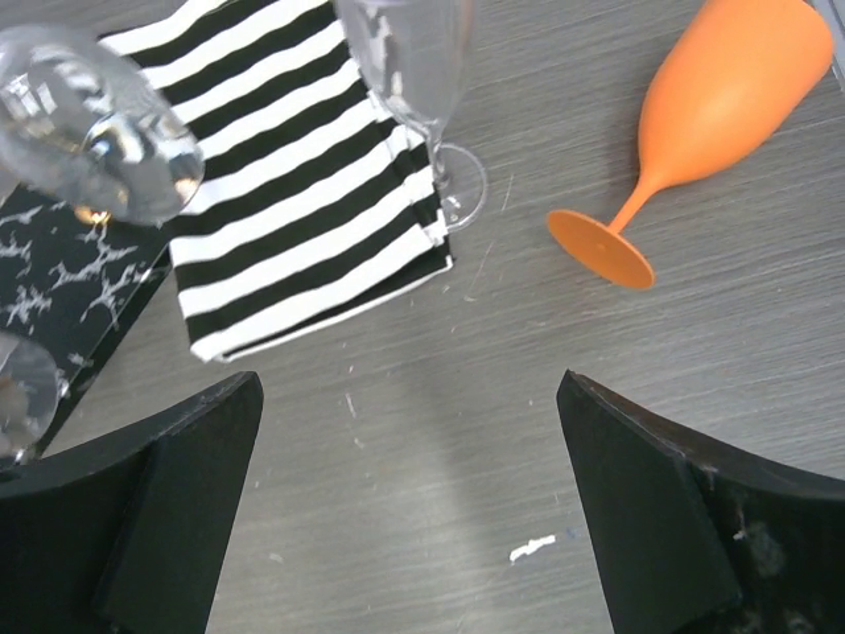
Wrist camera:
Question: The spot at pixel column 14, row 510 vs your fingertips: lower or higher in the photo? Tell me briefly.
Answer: In the photo, the spot at pixel column 14, row 510 appears lower than the fingertips.

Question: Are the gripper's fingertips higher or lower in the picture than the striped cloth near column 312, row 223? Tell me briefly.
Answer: The gripper's fingertips are lower in the picture.

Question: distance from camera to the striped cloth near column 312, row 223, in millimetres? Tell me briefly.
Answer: About 374 mm.

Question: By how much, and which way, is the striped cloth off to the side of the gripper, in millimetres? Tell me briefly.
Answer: Estimate: 72 mm left.

